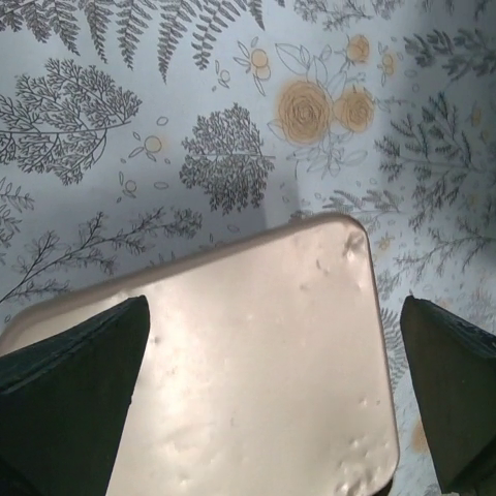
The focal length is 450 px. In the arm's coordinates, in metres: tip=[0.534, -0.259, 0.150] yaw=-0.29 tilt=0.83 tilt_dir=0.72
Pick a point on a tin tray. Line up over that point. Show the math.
Tin tray: pixel (260, 417)
Where the gripper would land: (208, 269)
Gap right in the picture ≈ 0.026 m
Gap up in the picture ≈ -0.084 m
Picture right, in the arm's axes = (cos(yaw), sin(yaw)) = (cos(-0.29), sin(-0.29)) = (0.958, -0.286)
Picture up, in the arm's axes = (-sin(yaw), cos(yaw)) = (0.286, 0.958)
Move = gap right * picture right + gap up * picture up = 0.026 * (0.958, -0.286) + (-0.084) * (0.286, 0.958) = (0.001, -0.088) m
Target = tip + move = (0.534, -0.259) + (0.001, -0.088) = (0.535, -0.347) m
Length of the move = sqrt(0.001^2 + (-0.088)^2) = 0.088 m
Lined up to begin with (within 0.02 m)? 0.088 >= 0.02, so no
